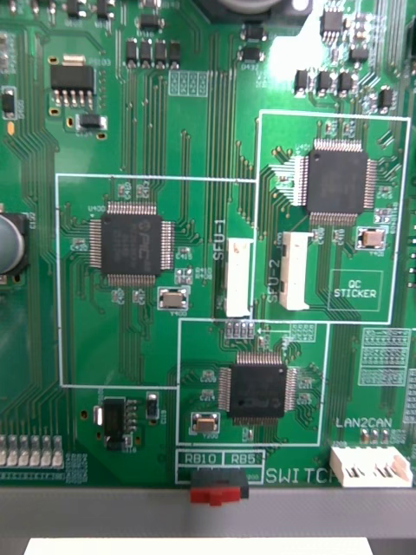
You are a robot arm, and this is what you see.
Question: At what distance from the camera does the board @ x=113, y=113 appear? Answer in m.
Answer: That's 0.055 m.

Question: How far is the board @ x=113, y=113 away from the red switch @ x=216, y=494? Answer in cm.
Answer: Best guess: 6.5 cm.

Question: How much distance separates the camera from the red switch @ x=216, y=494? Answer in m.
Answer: It's roughly 0.056 m from the lens.

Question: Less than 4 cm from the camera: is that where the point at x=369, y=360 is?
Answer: nope

